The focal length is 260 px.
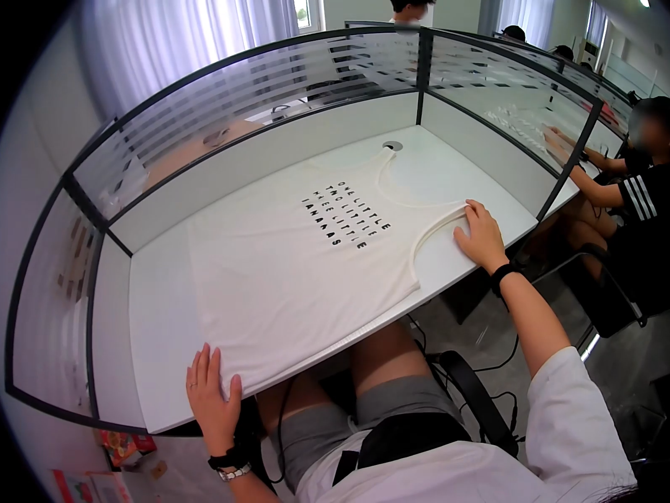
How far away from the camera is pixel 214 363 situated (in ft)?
1.25

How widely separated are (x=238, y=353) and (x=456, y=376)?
40.5cm

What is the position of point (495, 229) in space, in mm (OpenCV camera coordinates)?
(320, -49, 445)

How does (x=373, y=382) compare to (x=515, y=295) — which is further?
(x=373, y=382)

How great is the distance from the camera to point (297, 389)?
528 mm

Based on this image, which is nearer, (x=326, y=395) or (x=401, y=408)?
(x=401, y=408)

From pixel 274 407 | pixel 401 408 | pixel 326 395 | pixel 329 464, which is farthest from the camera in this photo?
pixel 326 395

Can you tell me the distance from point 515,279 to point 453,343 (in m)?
0.93

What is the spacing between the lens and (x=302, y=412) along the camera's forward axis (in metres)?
0.48

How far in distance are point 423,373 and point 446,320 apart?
714 mm

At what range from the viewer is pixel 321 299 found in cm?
43.6

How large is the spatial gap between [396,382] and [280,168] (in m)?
0.65

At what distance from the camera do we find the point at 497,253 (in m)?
0.39

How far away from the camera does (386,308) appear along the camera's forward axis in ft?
1.35

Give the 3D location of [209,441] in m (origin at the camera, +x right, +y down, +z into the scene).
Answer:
(-0.222, 0.299, 0.299)

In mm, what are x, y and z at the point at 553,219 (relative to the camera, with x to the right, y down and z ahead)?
(854, -147, 743)

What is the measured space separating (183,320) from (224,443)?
246mm

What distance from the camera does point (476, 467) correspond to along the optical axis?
213mm

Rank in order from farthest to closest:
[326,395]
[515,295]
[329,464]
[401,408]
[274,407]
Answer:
[326,395] → [274,407] → [401,408] → [329,464] → [515,295]

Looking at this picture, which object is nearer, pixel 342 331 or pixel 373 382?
pixel 342 331

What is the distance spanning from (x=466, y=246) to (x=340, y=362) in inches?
16.31

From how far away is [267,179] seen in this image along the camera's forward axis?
647mm

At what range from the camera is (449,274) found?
43.3cm
